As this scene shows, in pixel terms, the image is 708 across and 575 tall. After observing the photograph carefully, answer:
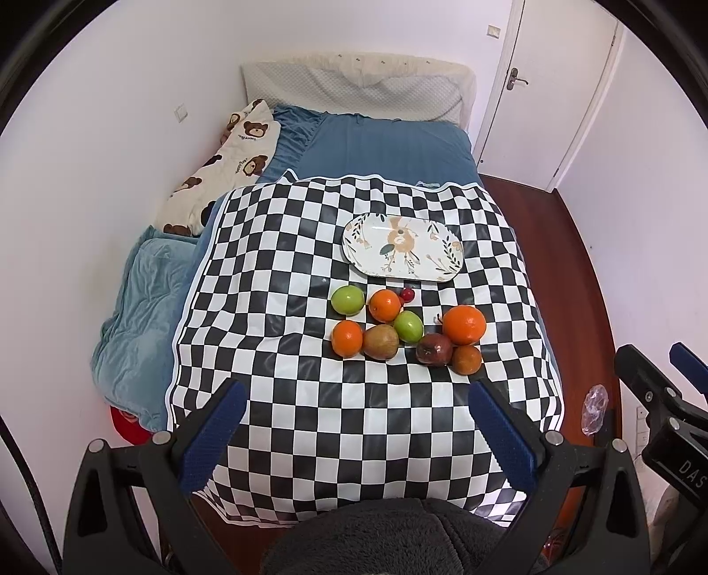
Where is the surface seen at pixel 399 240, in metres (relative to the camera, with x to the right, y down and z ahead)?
(0.104, -0.149, 0.657)

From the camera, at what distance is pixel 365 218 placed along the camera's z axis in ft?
2.150

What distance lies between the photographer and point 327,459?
39.1 cm

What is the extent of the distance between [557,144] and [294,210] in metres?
2.479

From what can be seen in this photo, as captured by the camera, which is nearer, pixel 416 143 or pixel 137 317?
pixel 137 317

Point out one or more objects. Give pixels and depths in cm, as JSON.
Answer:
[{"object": "fruits", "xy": [397, 326], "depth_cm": 50.6}, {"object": "checkered cloth", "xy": [310, 441], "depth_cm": 40.4}, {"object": "blue-sheeted bed", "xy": [384, 145], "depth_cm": 146.9}, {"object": "plate", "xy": [451, 260], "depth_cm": 64.4}]

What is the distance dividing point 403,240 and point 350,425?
447 mm

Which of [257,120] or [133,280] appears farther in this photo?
[257,120]

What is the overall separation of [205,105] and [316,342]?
59.33 inches

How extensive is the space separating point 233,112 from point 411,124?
1236 millimetres

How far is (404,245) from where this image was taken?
65.3 cm

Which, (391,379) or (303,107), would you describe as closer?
(391,379)

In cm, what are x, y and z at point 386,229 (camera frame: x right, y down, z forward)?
(7.1, -17.6, 66.0)

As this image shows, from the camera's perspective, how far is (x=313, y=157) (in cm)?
139.4

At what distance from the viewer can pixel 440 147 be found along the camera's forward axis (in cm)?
147.5

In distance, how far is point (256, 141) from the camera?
4.410ft

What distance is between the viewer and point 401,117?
65.29 inches

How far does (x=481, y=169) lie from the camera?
207.6cm
